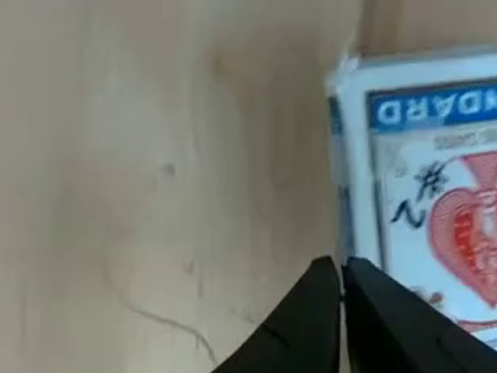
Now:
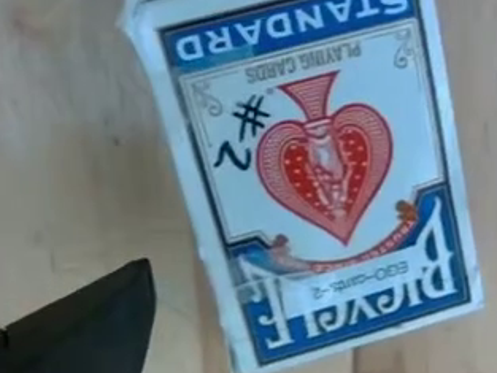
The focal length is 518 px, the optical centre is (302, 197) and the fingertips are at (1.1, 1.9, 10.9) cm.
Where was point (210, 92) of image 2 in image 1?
[399, 155]
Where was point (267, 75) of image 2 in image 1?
[452, 145]
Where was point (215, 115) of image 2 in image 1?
[399, 175]
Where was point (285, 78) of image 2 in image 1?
[466, 150]
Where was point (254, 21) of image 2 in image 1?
[450, 96]
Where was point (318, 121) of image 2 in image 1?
[488, 192]
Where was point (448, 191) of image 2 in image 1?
out of view
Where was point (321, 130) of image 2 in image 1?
[489, 201]
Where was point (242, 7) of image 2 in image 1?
[440, 82]
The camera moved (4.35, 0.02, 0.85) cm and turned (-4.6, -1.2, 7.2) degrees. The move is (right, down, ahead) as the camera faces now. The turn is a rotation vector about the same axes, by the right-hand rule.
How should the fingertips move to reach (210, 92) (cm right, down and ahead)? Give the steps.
In image 1: (399, 155)
Lens distortion: small
Corrected for the turn = (399, 155) rotated by (4.6, 1.2, -7.2) degrees = (403, 100)
Shift in x = 403 - 210 = 193 px
Pixels from centre = 403 - 302 = 101 px
Depth = (focal length * move right - pixels from centre * move ahead) / shift = (518 * 4.35 - 101 * 0.85) / 193 = (2253.3 - 85.85) / 193 = 2167.45 / 193 = 11.2 cm
Right of the camera = (x - centre x) * depth / focal length = (210 - 302) * 11.2 / 518 = -2.0 cm
Down from the camera = (y - centre y) * depth / focal length = (92 - 197) * 11.2 / 518 = -2.3 cm
Offset = (right, down, depth) - fingertips = (-2.0, -2.3, 11.2) - (1.1, 1.9, 10.9) = (-3.1, -4.2, 0.3) cm
Between the fingers? no
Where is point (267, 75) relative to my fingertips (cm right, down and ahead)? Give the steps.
In image 1: (452, 145)
Lens distortion: small
Corrected for the turn = (452, 145) rotated by (4.6, 1.2, -7.2) degrees = (455, 83)
Shift in x = 455 - 267 = 188 px
Pixels from centre = 455 - 302 = 153 px
Depth = (focal length * move right - pixels from centre * move ahead) / shift = (518 * 4.35 - 153 * 0.85) / 188 = (2253.3 - 130.05) / 188 = 2123.25 / 188 = 11.3 cm
Right of the camera = (x - centre x) * depth / focal length = (267 - 302) * 11.3 / 518 = -0.8 cm
Down from the camera = (y - centre y) * depth / focal length = (75 - 197) * 11.3 / 518 = -2.7 cm
Offset = (right, down, depth) - fingertips = (-0.8, -2.7, 11.3) - (1.1, 1.9, 10.9) = (-1.9, -4.6, 0.4) cm
Between the fingers? no
